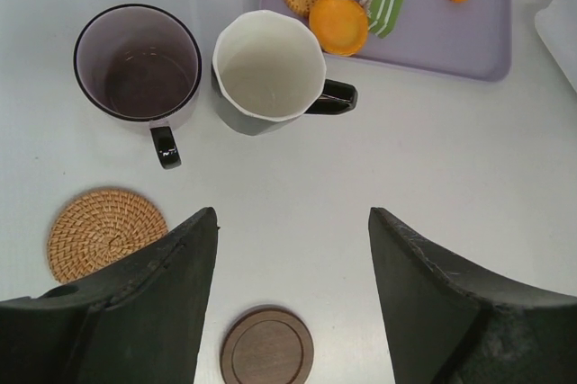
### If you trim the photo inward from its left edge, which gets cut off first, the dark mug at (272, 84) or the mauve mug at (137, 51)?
the mauve mug

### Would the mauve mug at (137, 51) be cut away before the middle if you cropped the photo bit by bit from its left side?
yes

